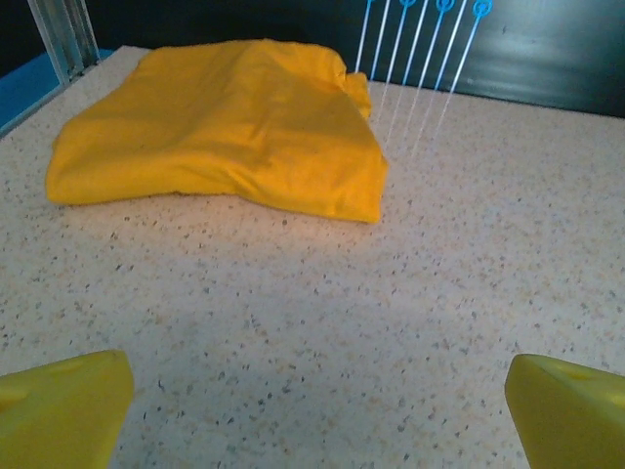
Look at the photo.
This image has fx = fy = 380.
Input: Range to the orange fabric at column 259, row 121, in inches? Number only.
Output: 9.7
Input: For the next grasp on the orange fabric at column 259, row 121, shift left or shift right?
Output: left
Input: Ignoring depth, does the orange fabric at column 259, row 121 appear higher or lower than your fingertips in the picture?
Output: higher
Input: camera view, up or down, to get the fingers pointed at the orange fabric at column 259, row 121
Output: up
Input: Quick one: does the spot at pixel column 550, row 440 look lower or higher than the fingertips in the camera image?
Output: lower
